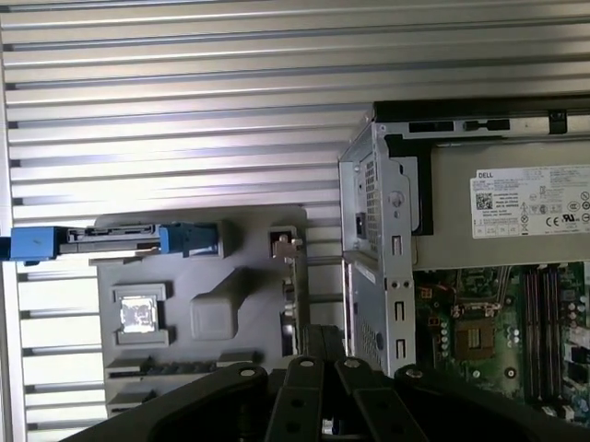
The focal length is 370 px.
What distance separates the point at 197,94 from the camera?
37.5 cm

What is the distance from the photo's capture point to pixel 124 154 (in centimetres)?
37.6

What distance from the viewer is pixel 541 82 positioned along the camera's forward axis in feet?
1.223

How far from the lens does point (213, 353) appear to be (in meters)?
0.372

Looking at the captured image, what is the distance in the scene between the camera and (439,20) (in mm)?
371

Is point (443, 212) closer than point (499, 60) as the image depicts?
Yes

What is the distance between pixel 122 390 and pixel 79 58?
13.65 inches

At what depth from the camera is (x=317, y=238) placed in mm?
378

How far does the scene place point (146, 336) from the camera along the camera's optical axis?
0.364 m

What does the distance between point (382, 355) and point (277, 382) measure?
131mm

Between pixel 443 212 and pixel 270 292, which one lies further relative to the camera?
pixel 270 292

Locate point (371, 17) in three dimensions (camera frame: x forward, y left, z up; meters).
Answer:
(0.372, -0.078, 0.214)

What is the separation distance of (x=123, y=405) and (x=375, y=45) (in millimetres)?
440

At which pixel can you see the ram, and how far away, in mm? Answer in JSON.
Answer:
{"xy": [180, 366], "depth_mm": 365}

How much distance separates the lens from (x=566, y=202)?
0.224 m

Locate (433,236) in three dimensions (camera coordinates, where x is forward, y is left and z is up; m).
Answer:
(0.223, -0.085, -0.007)

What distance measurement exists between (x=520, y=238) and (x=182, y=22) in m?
0.368

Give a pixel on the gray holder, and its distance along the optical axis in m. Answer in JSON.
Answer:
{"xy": [249, 249], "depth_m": 0.372}

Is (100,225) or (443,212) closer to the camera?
(443,212)
